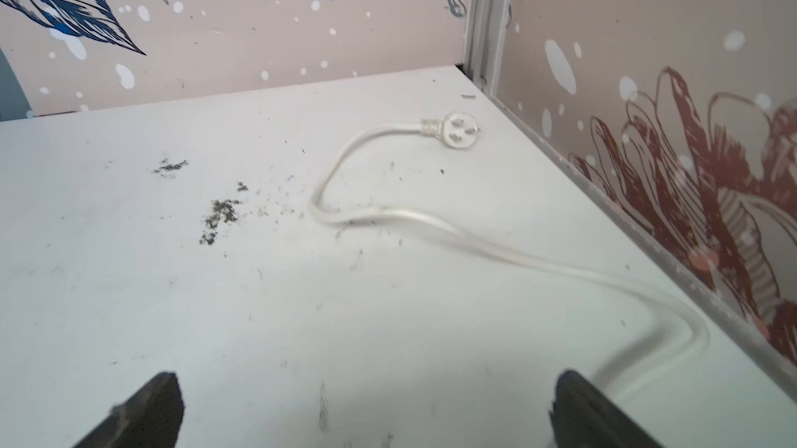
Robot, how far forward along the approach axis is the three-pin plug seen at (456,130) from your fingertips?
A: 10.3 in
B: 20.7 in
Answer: A
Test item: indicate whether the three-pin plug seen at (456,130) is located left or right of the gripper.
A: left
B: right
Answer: B
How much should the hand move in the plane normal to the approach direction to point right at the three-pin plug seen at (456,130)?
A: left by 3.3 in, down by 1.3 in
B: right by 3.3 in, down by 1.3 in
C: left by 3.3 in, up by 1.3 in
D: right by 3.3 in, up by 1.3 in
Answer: B
